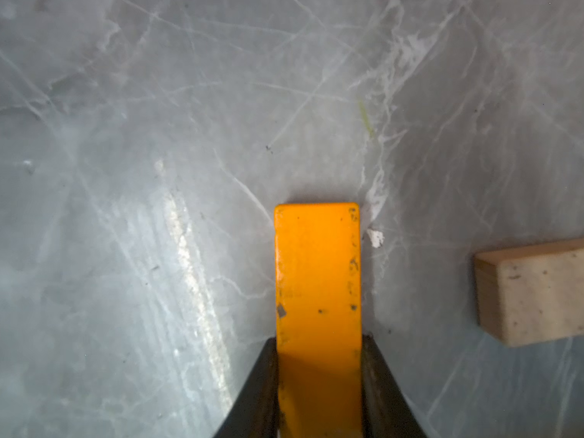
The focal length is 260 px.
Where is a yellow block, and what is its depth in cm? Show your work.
Location: (318, 230)
Opposite edges: (276, 323), (360, 321)
Size in the image = √((360 - 276)² + (323 - 321)²) = 84 px
Actual size ≈ 2.8 cm
Distance from the camera = focal length × actual size / size in the image = 260 × 2.8 / 84 = 8.7 cm
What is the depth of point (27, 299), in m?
0.092
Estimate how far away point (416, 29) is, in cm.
10.4
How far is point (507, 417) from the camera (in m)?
0.109
